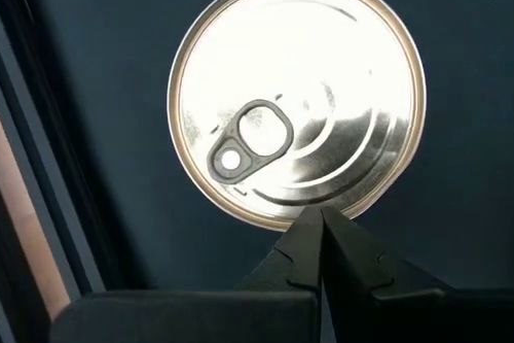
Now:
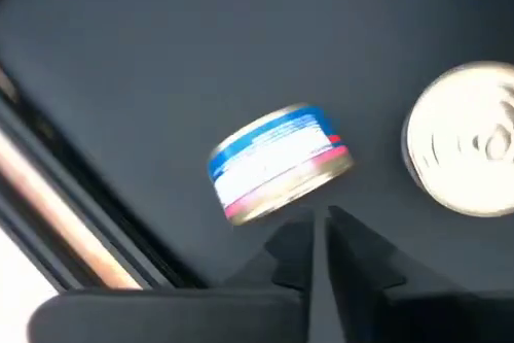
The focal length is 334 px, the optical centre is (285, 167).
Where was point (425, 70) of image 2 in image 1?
out of view
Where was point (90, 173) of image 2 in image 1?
[60, 93]
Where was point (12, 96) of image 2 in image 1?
out of view
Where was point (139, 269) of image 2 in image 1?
[76, 271]
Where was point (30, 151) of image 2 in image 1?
out of view
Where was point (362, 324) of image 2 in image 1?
on the gripper
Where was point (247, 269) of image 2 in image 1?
on the gripper
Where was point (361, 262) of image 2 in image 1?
on the gripper
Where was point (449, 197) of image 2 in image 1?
out of view
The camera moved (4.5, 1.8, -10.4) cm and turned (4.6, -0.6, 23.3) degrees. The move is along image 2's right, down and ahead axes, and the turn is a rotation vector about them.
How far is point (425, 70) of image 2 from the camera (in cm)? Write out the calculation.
In image 1: out of view, so can't triangulate
Estimated depth ≈ 23.5 cm
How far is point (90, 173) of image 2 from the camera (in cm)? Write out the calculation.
In image 1: (60, 93)
Lens distortion: small
Without the rotation = (60, 93) rotated by (-4.6, 0.6, -23.3) degrees = (60, 213)
Shift in y = 213 − 173 = 40 px
Pixels from centre = 213 − 167 = 46 px
Depth = (focal length × move down − pixels from centre × move ahead) ÷ shift = (334 × 1.8 − 46 × (-10.4)) ÷ 40 = (601.2 − (-478.4)) ÷ 40 = 1079.6 ÷ 40 = 27.0 cm
